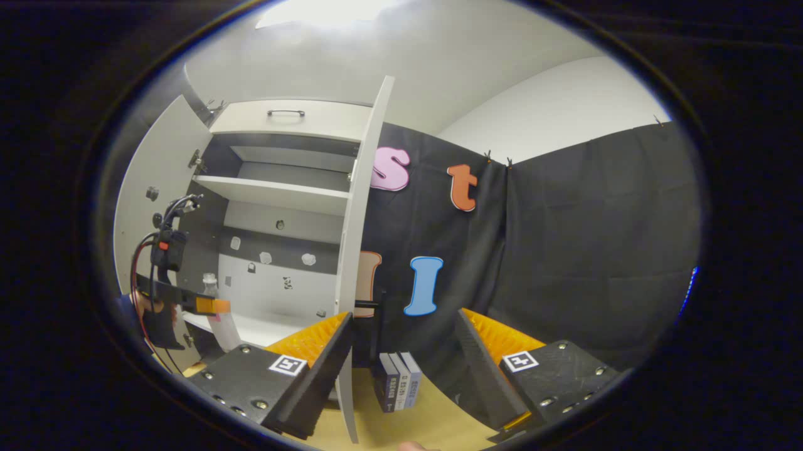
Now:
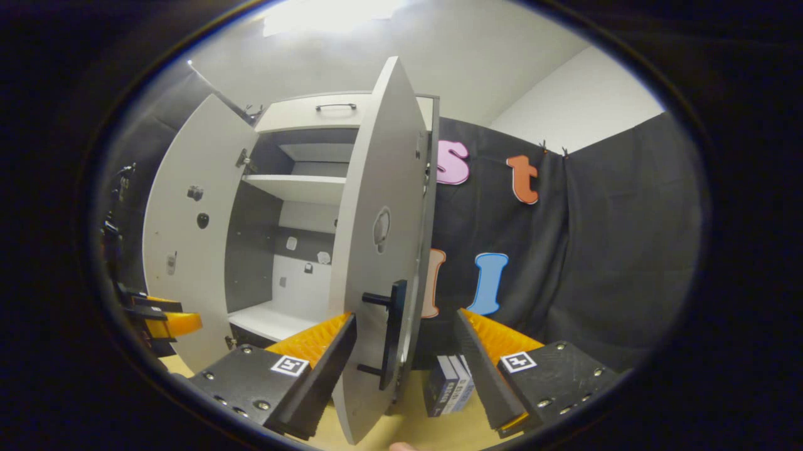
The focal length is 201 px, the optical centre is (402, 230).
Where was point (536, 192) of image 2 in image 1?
[473, 200]
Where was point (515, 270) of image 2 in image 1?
[451, 274]
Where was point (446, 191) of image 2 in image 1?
[384, 197]
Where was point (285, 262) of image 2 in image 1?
[229, 261]
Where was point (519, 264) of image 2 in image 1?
[455, 268]
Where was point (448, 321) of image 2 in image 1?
[388, 321]
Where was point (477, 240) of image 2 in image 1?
[413, 244]
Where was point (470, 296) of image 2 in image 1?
[407, 297]
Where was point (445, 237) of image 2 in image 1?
[381, 241]
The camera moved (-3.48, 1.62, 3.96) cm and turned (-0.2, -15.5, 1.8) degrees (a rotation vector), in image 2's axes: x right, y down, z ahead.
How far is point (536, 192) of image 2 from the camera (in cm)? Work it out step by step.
In image 1: (473, 200)
Lens distortion: too large to triangulate
Estimated depth ~ 82.2 cm
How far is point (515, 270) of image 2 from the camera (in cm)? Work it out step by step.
In image 1: (451, 274)
Lens distortion: too large to triangulate
Estimated depth ~ 80.1 cm
